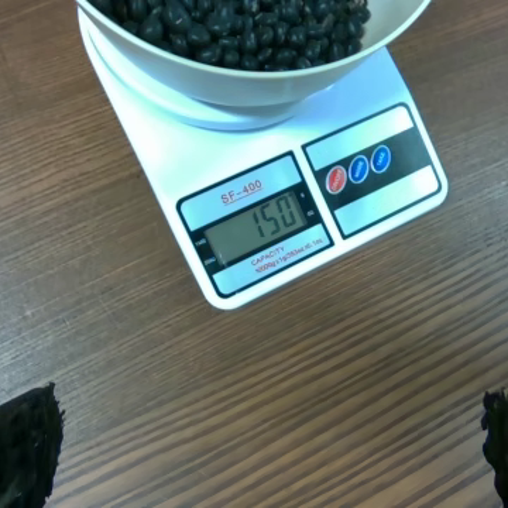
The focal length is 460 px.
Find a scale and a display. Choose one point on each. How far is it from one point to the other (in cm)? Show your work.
Scale: at (289, 181), depth ≈ 24.3 cm
Display: at (268, 220), depth ≈ 24.1 cm
Offset across the image ≈ 2.4 cm
Depth offset = 24.3 - 24.1 = 0.2 cm
Straight-line distance = √(offset across the image² + depth offset²) = √(2.4² + 0.2²) = 2.4 cm
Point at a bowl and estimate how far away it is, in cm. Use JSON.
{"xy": [227, 86], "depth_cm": 17.0}
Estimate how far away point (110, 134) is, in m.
0.25
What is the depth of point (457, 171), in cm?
28.5
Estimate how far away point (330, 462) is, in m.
0.25
